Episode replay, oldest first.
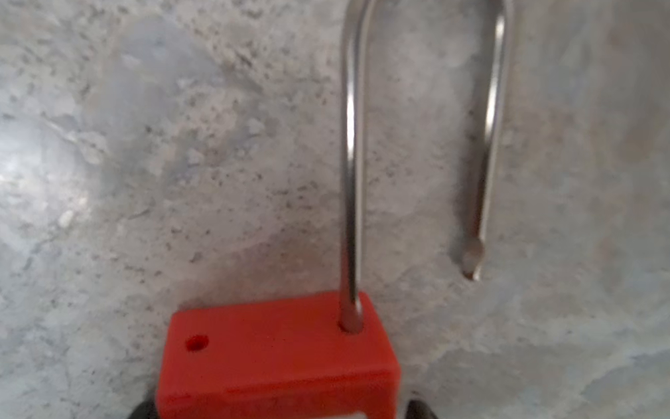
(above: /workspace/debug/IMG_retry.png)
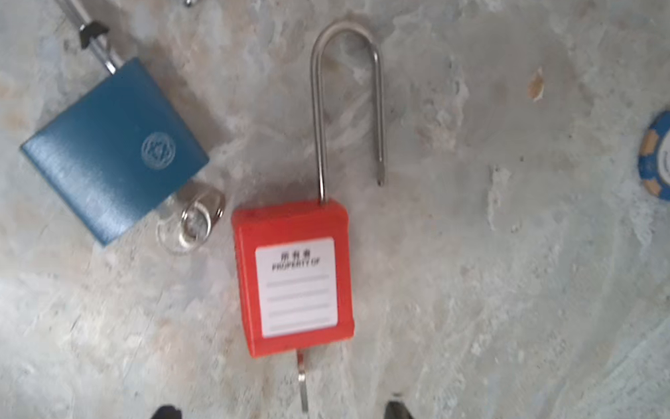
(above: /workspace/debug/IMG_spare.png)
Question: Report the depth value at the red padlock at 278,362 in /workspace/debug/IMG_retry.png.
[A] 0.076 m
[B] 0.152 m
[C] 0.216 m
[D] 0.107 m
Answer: [A]

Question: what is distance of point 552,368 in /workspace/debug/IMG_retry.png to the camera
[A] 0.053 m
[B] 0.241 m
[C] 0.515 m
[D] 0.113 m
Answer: [D]

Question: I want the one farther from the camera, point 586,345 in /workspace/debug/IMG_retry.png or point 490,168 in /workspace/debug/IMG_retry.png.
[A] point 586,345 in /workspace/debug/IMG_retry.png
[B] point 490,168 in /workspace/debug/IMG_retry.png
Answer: [A]

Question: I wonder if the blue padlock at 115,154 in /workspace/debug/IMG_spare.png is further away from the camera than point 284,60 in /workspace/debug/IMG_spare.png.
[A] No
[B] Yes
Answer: [A]

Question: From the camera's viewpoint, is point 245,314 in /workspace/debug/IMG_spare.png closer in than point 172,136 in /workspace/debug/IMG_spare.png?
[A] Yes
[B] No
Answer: [B]

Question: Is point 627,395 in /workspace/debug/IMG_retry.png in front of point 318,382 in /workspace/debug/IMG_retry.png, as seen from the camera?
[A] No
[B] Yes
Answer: [A]

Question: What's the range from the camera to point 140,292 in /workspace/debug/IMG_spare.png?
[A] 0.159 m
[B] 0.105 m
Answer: [A]

